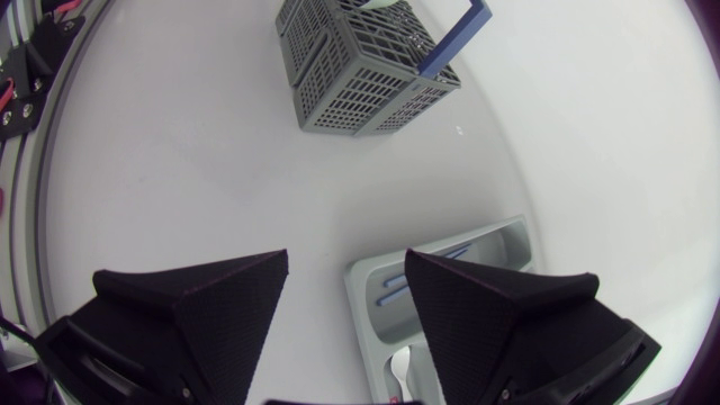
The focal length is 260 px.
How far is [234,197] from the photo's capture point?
205mm

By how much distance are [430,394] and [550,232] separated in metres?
0.577

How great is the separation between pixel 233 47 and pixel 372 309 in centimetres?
33.7

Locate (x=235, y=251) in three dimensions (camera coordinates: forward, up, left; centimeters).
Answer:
(19.0, -5.0, 9.3)

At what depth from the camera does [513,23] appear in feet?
1.692

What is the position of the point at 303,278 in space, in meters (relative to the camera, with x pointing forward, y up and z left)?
(0.211, -0.077, 0.041)

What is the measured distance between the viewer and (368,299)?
0.766ft

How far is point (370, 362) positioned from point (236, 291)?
0.542 feet

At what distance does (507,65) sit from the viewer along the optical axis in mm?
572

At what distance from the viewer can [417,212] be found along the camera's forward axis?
0.315 m

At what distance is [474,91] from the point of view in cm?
61.7

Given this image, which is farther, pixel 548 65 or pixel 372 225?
pixel 548 65

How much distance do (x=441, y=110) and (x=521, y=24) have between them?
1.512 feet

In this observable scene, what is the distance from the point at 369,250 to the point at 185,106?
238mm

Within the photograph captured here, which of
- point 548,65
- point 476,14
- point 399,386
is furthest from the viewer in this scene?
point 548,65

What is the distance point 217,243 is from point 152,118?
136 millimetres

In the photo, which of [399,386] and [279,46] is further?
[279,46]

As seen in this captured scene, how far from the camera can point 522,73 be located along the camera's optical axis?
1.779ft

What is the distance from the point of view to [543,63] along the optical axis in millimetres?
480

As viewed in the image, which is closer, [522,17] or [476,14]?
[476,14]

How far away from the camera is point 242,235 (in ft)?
0.648

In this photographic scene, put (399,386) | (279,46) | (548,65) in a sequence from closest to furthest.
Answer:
(399,386), (279,46), (548,65)

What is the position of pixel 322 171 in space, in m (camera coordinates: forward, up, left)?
(0.262, 0.019, 0.028)
